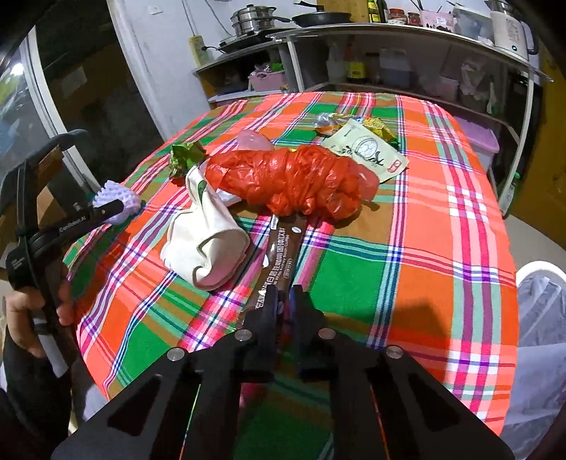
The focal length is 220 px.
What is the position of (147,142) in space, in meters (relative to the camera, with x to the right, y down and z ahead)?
(-1.769, -1.255, 2.279)

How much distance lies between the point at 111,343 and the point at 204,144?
33.0 cm

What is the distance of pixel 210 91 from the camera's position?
1168 mm

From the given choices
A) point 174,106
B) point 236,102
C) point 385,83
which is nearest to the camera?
point 236,102

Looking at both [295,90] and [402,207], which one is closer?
[402,207]

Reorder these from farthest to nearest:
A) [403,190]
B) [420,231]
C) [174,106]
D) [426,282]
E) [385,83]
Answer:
1. [174,106]
2. [385,83]
3. [403,190]
4. [420,231]
5. [426,282]

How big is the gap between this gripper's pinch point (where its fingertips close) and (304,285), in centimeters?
1.6

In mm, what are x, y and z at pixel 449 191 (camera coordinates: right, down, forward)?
(152, -42, 151)

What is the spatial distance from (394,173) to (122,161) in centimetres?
306.8

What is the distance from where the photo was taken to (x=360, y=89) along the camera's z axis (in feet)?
3.056

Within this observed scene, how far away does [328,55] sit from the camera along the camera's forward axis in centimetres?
84.5

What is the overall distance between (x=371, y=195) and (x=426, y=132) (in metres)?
0.197

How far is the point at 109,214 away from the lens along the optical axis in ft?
0.684

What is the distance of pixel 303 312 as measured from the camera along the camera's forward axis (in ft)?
0.305

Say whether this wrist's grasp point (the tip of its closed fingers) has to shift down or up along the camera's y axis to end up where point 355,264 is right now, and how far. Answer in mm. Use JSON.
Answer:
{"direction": "up", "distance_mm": 19}

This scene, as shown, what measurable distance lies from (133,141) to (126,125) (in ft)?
0.808

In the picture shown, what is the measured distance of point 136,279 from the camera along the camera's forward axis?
0.549ft

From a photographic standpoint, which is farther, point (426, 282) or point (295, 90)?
point (295, 90)

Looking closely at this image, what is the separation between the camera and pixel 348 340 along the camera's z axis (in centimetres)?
7.2

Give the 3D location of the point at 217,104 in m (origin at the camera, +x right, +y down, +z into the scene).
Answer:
(-0.437, -0.906, 1.236)

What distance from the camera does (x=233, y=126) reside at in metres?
0.366

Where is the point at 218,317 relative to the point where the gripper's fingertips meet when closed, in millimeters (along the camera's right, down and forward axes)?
(-43, 16, 4)

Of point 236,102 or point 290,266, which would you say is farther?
point 236,102

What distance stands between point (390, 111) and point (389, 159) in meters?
0.176

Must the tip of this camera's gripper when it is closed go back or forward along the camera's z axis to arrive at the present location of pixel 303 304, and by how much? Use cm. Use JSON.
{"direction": "back", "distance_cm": 3.0}

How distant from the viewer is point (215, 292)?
146 millimetres

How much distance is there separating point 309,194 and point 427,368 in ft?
0.419
